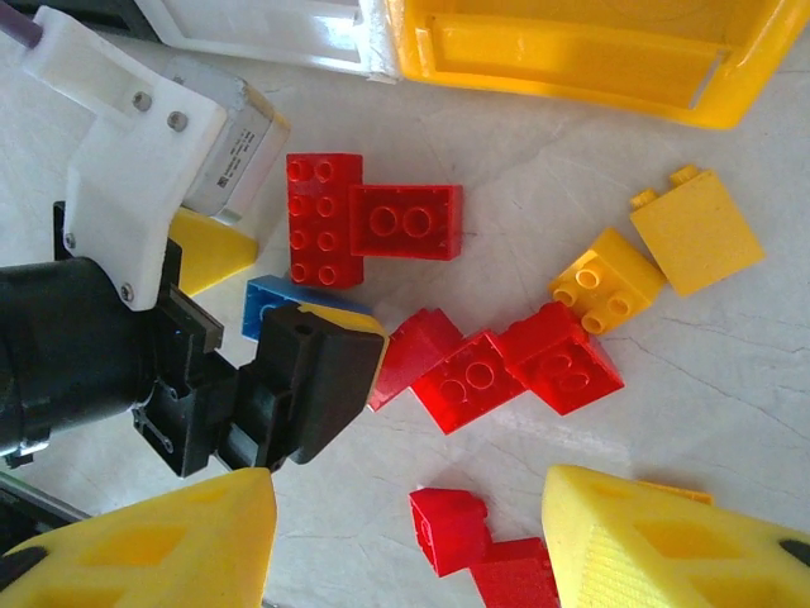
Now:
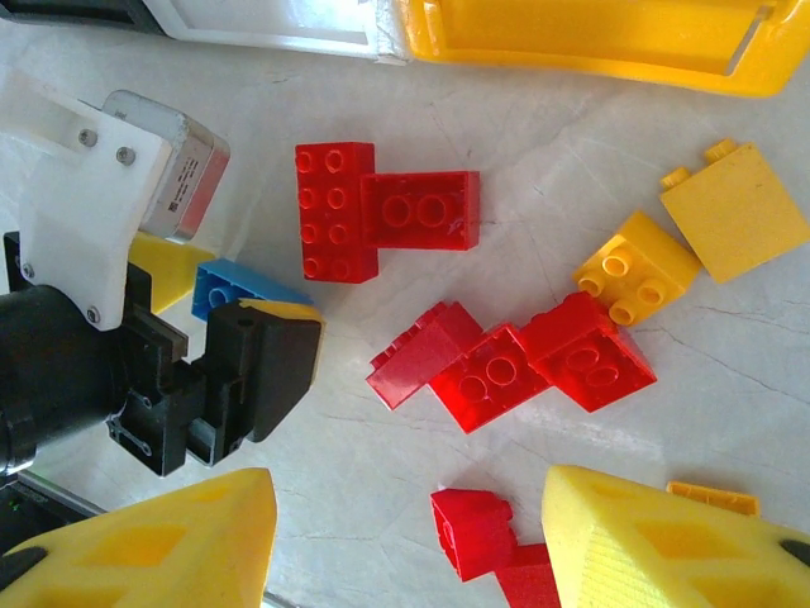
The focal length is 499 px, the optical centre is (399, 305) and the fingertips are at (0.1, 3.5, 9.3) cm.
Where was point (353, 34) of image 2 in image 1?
[347, 52]
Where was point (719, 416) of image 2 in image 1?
[680, 419]
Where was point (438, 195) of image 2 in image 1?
[423, 207]
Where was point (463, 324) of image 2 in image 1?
[444, 330]
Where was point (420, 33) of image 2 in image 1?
[411, 55]
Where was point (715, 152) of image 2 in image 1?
[679, 177]
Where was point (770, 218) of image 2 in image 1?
[727, 239]
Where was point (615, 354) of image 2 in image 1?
[587, 361]
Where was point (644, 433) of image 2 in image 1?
[612, 435]
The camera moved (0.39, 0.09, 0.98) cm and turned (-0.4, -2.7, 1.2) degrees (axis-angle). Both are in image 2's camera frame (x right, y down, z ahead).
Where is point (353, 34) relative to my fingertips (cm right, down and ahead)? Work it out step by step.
In image 1: (347, 52)
Lens distortion: small
Without the rotation = (347, 52) rotated by (0.4, 2.7, -1.2) degrees = (365, 50)
Disparity in y = 50 - 34 = 16 px
Pixels from centre = 50 - 305 = -255 px
Depth = (focal length * move down - pixels from centre * move ahead) / disparity = (499 * 0.09 - (-255) * 0.98) / 16 = (44.91 - (-249.9)) / 16 = 294.81 / 16 = 18.4 cm
Right of the camera = (x - centre x) * depth / focal length = (353 - 399) * 18.4 / 499 = -1.7 cm
Down from the camera = (y - centre y) * depth / focal length = (34 - 305) * 18.4 / 499 = -10.0 cm
Offset = (right, down, depth) - fingertips = (-1.7, -10.0, 18.4) - (0.1, 3.5, 9.3) = (-1.8, -13.5, 9.1) cm
Between the fingers? no
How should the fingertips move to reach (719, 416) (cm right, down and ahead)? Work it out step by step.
In image 1: (680, 419)
Lens distortion: small
Without the rotation = (680, 419) rotated by (0.4, 2.7, -1.2) degrees = (714, 412)
Disparity in x = 714 - 719 = -5 px, too small to triangulate
Depth: about 20.2 cm
Right of the camera = (x - centre x) * depth / focal length = (719 - 399) * 20.2 / 499 = 13.0 cm
Down from the camera = (y - centre y) * depth / focal length = (416 - 305) * 20.2 / 499 = 4.5 cm
Offset = (right, down, depth) - fingertips = (13.0, 4.5, 20.2) - (0.1, 3.5, 9.3) = (12.9, 1.0, 10.9) cm
Between the fingers? no
